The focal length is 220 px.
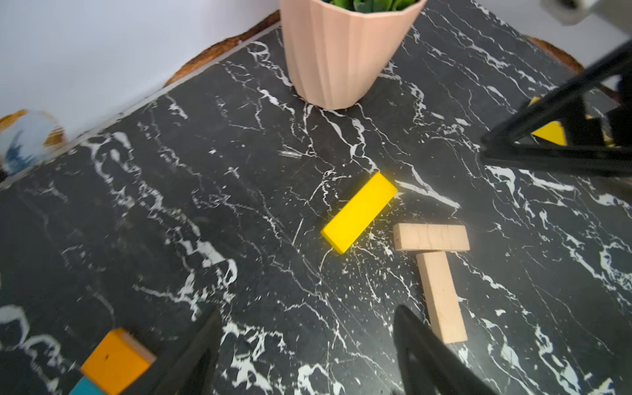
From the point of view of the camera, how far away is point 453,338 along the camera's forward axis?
0.660 ft

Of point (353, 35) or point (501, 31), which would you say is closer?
point (353, 35)

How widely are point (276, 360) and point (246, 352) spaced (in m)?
0.027

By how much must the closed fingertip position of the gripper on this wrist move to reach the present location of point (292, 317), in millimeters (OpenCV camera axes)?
(-16, 58, 110)

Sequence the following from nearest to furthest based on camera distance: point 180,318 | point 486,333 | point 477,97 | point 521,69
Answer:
point 180,318
point 486,333
point 477,97
point 521,69

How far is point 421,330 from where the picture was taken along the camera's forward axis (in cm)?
7.9

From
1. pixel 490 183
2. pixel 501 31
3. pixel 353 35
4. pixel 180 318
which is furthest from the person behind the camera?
pixel 501 31

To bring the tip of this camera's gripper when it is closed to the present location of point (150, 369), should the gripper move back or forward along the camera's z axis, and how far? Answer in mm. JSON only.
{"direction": "back", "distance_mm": 35}

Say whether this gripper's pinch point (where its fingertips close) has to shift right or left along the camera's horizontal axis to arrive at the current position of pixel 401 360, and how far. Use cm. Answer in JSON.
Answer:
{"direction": "right", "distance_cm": 3.9}

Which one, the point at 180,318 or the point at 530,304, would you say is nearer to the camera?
the point at 180,318

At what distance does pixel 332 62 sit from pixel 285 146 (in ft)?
0.319

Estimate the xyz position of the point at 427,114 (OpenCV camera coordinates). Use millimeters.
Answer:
(160, -98, 298)

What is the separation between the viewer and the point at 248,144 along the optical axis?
0.839 ft

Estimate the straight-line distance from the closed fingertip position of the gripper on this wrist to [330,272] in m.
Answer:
0.131

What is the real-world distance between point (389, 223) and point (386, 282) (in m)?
0.058

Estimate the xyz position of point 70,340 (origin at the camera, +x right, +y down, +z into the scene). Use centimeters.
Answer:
(-19.8, 11.5, 18.3)

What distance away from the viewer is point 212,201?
231mm

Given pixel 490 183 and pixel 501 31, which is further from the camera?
pixel 501 31

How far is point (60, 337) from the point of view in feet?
0.599

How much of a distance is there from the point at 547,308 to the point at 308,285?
0.835ft

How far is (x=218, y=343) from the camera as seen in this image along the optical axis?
0.088 metres

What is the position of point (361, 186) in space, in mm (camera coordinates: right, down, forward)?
(60, -7, 256)

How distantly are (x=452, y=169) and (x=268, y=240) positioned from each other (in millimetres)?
236

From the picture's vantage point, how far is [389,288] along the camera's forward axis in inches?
8.77

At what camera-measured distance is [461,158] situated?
0.282 metres

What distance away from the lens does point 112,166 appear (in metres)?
0.232

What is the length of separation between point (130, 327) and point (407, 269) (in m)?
0.262
